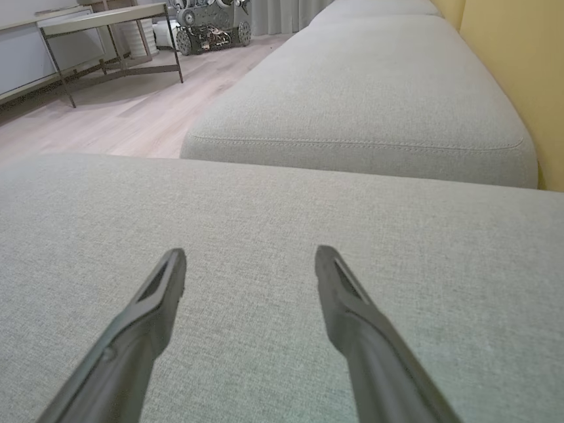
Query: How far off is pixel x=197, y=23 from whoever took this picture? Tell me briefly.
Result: Along the camera's viewing axis, pixel x=197, y=23 is 295.8 cm out.
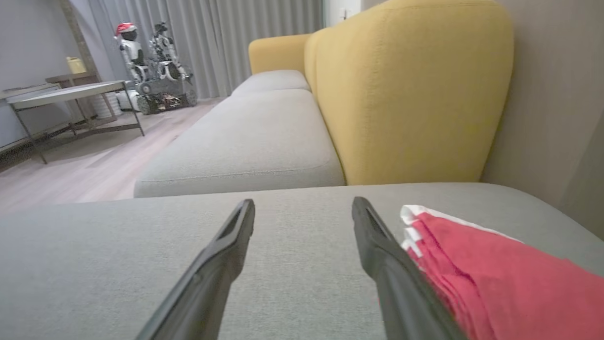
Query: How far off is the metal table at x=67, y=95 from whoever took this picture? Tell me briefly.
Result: Along the camera's viewing axis, the metal table at x=67, y=95 is 167.4 cm out.
